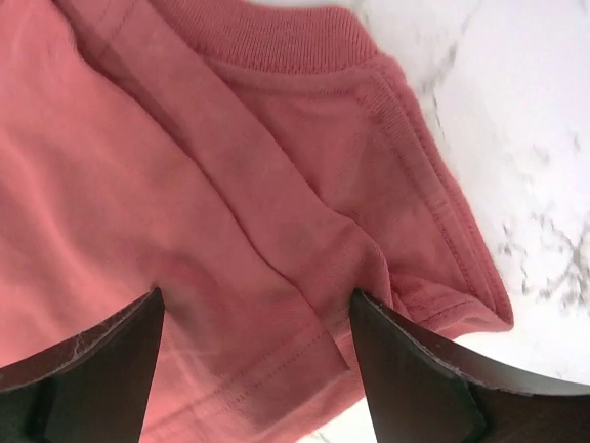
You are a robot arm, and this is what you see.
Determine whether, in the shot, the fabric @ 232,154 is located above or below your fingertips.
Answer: above
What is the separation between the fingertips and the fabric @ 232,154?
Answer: about 5.4 cm
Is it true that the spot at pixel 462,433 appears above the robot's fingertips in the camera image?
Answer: no
